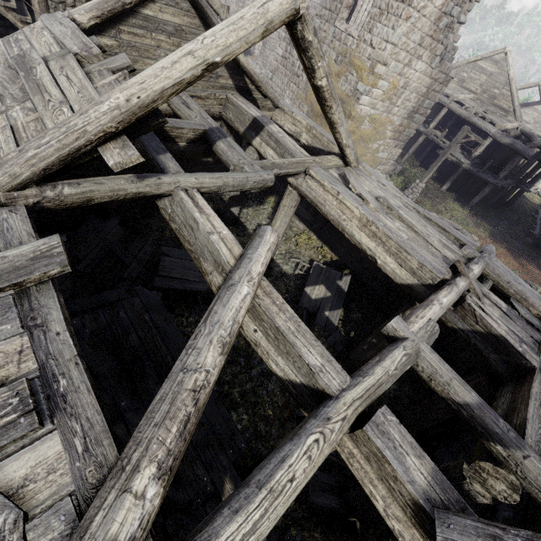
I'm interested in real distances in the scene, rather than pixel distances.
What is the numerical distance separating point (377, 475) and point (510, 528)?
3.82 feet

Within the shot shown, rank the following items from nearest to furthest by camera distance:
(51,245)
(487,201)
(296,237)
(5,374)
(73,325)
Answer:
(5,374)
(51,245)
(73,325)
(296,237)
(487,201)

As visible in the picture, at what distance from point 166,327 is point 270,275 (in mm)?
4910

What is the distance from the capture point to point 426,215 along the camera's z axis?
25.6ft

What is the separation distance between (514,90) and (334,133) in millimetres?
22106

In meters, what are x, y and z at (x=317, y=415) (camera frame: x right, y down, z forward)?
(0.52, 1.61, 3.00)

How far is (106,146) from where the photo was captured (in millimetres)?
3891

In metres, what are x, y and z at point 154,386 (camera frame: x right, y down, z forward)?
(-2.29, 2.29, 5.32)

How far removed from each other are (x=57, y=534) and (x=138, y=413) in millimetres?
3428

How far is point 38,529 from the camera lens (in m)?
1.86

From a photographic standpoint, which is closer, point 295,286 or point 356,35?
point 295,286

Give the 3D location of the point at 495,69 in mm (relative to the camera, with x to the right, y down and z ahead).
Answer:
(16786, -14960, 20156)

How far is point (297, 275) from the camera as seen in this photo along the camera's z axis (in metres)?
10.6

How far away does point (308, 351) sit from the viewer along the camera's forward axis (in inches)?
139

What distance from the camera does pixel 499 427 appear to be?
3607 millimetres

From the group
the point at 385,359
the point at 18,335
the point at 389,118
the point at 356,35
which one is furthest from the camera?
the point at 389,118

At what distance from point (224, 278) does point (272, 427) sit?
17.0 ft

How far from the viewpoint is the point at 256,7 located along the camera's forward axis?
13.0 feet

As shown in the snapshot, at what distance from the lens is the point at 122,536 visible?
170 centimetres

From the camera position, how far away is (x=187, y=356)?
8.59 ft

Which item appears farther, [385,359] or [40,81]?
[40,81]

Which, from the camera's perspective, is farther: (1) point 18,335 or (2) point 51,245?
(2) point 51,245

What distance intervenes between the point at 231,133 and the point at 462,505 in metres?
11.7
